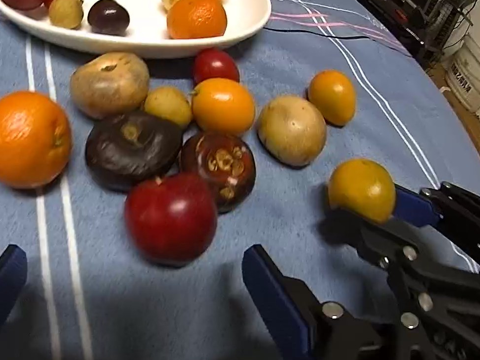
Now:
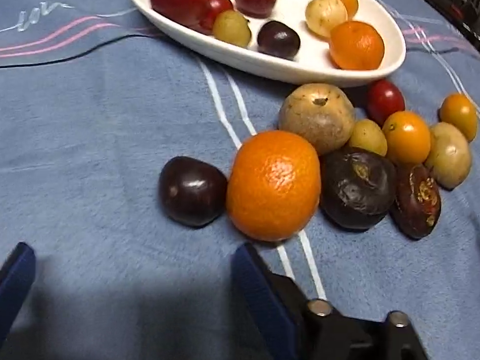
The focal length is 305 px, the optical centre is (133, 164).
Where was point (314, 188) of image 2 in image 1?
[42, 140]
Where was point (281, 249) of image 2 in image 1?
[40, 200]
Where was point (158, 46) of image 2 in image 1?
[0, 27]
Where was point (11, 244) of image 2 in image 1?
out of view
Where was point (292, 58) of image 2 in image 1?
[120, 33]
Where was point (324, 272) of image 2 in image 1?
[80, 227]
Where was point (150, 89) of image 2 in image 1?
out of view
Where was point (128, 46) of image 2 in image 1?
out of view
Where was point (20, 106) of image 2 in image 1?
out of view
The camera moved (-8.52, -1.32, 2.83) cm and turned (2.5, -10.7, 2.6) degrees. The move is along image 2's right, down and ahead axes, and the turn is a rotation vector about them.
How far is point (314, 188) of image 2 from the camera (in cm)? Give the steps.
Match in image 1: (42, 140)
Lens distortion: too large to triangulate
Depth by eye ≈ 10.1 cm
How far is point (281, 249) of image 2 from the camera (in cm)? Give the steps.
Match in image 1: (40, 200)
Lens distortion: too large to triangulate
Depth by eye ≈ 12.3 cm
